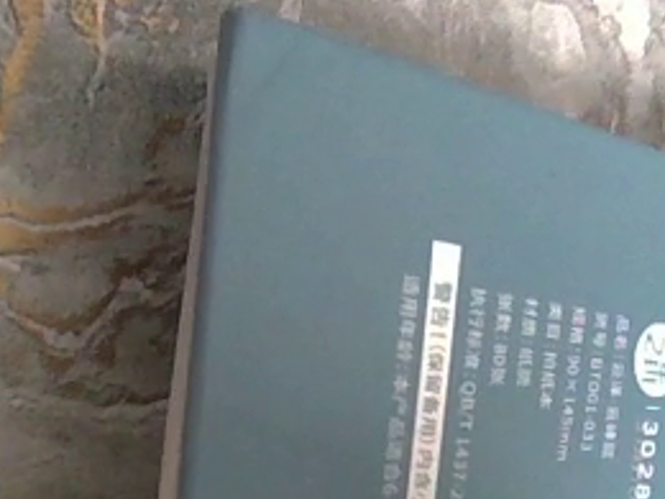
Question: Depth reading at the teal book at <607, 487> in inches? A rough figure will do. Format: JSON
Answer: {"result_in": 4}

Question: distance from camera to the point at <512, 144> in inches? A rough figure will do. Format: JSON
Answer: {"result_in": 3}

Question: the point at <116, 451> or the point at <571, 19> nearer to camera
Format: JSON
Answer: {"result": "point at <116, 451>"}

Question: In this image, which is closer: the point at <648, 83> or the point at <377, 90>? Format: JSON
Answer: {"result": "point at <377, 90>"}

Question: Along the viewing direction, how far away is the point at <305, 372> in inches? A rough figure will do. Format: JSON
Answer: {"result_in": 3}

Question: How far from the camera would you say the point at <390, 121> is in inches? A rough figure will do. Format: JSON
Answer: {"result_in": 3}

Question: Give an estimate of the distance between the point at <648, 83> and the teal book at <607, 487>. (in inches) A rough figure will do. Format: JSON
Answer: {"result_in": 2}

